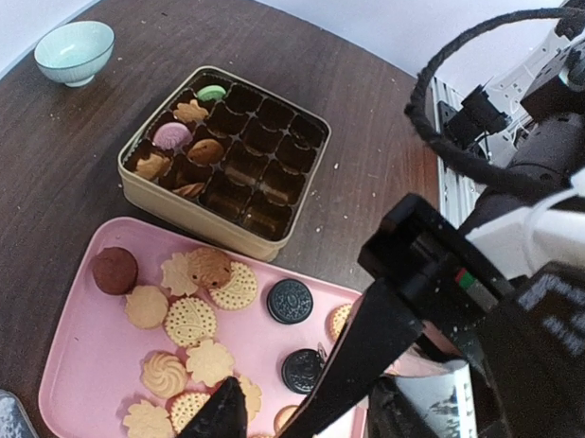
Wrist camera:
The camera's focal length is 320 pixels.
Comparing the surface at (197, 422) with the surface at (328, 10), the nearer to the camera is the surface at (197, 422).
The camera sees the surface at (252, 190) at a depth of 12.0in.
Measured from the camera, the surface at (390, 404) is 2.8in away.
